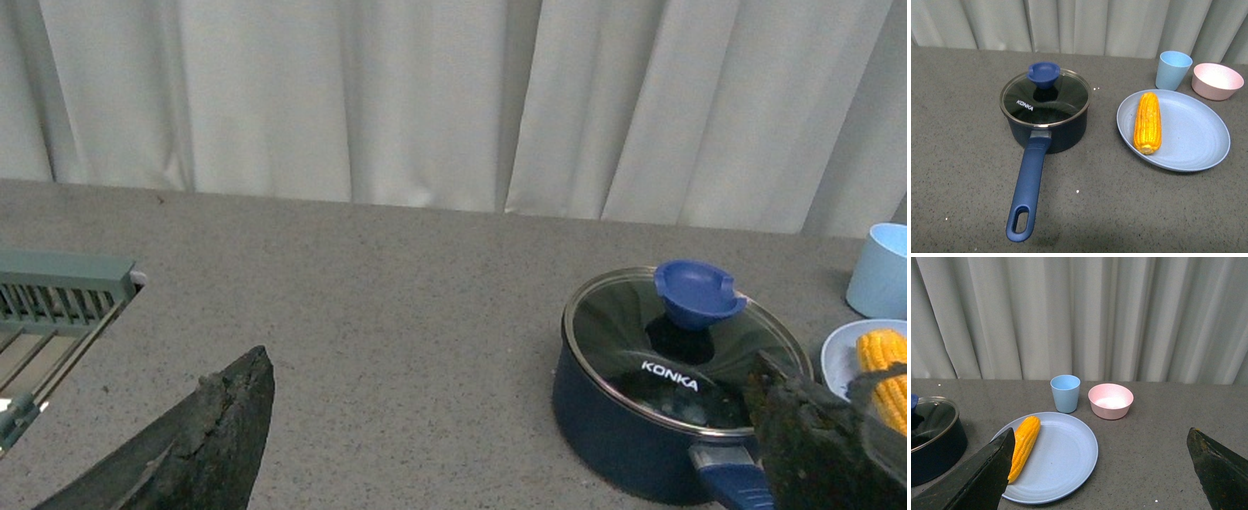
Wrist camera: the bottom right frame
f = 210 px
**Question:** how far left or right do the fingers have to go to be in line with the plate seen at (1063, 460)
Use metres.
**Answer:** Roughly 0.042 metres left.

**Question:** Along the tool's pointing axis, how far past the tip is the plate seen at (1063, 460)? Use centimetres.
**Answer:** 21.5 centimetres from the fingertips.

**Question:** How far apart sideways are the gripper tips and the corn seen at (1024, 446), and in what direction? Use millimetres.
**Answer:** My estimate is 116 millimetres left.

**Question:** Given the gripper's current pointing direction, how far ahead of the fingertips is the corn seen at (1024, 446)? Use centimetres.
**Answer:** Around 21.5 centimetres to go.

